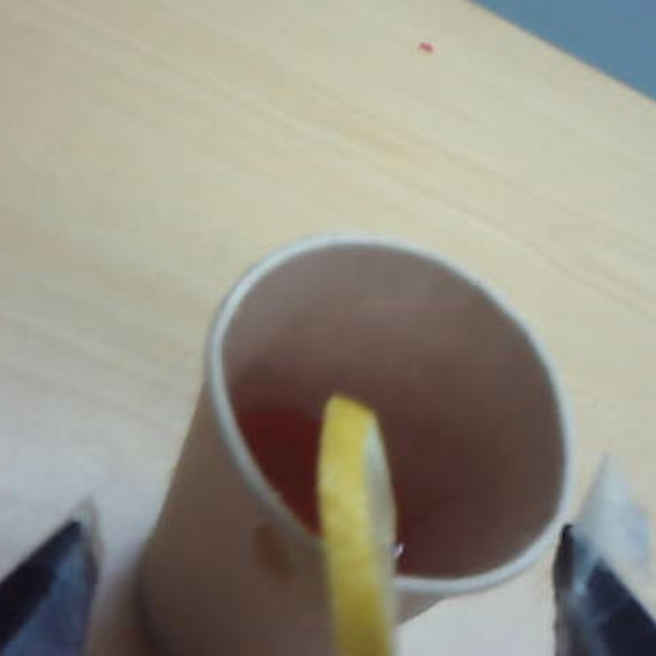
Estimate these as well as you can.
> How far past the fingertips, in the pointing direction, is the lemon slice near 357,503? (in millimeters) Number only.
10
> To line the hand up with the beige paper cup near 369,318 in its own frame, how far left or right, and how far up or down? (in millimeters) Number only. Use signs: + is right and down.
[2, 27]
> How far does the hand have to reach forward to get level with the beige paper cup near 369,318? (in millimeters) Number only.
86
